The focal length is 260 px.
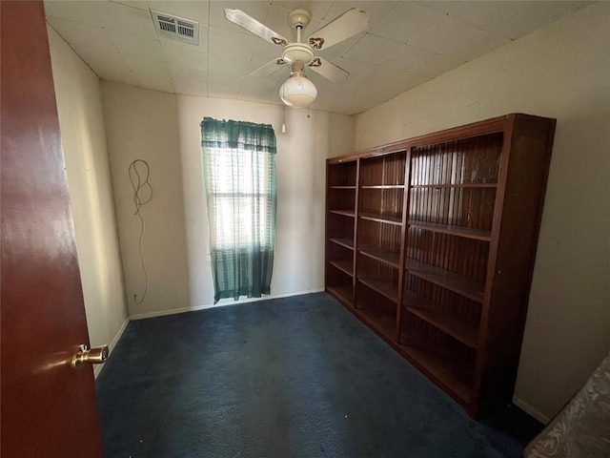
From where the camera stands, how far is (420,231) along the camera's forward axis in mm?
2436

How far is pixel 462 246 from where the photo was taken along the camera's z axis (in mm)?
2066

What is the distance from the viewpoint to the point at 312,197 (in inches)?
134

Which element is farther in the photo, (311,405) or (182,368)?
(182,368)

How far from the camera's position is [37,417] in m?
0.57

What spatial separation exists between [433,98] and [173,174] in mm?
2662

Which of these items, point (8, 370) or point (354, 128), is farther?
point (354, 128)

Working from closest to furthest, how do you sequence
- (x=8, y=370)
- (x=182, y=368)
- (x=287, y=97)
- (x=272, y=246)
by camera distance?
(x=8, y=370), (x=287, y=97), (x=182, y=368), (x=272, y=246)

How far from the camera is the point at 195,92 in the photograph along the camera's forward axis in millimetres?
2633

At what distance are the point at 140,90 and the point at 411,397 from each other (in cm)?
358

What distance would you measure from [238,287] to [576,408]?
2.82 m

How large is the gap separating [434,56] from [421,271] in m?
1.65

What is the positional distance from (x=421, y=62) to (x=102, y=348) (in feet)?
8.44

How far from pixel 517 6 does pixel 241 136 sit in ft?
7.80

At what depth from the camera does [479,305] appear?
2.00 m

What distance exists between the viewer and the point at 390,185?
8.44 feet

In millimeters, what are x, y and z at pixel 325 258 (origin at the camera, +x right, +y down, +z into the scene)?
(285, 404, 3566)

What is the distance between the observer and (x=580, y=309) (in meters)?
1.47

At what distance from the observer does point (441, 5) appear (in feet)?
4.56

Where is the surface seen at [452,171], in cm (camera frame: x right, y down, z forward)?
(122, -48, 213)

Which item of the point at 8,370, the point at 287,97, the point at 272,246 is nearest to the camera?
the point at 8,370

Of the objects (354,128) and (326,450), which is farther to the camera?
(354,128)

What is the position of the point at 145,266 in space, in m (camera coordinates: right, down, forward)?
(-1.74, 0.41, 2.80)
